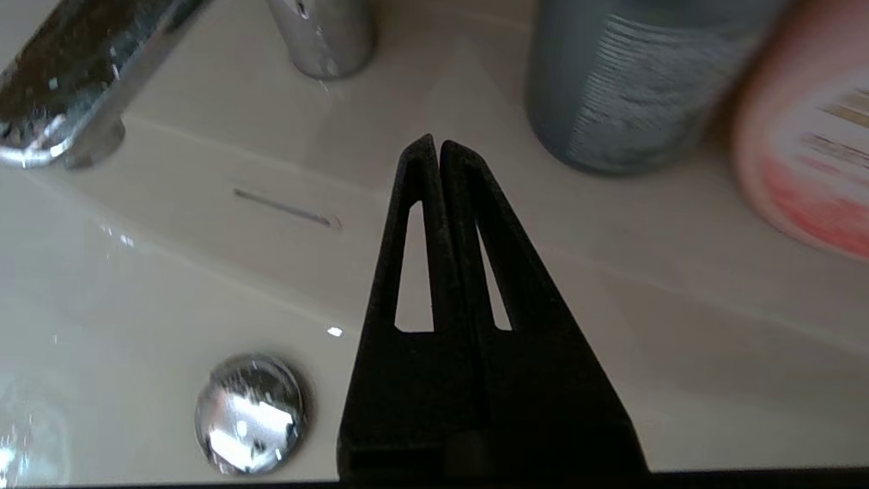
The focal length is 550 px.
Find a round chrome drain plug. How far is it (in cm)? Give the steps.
Location: (249, 414)
Edge pixels: (196, 415), (305, 415)
Size in pixels = 305 − 196 = 109 px
Actual size ≈ 6.5 cm
Distance from the camera = focal length × actual size / size in pixels = 550 × 6.5 / 109 = 32.8 cm
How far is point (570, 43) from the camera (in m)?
0.18
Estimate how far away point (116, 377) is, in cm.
35.0
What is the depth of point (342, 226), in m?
0.28
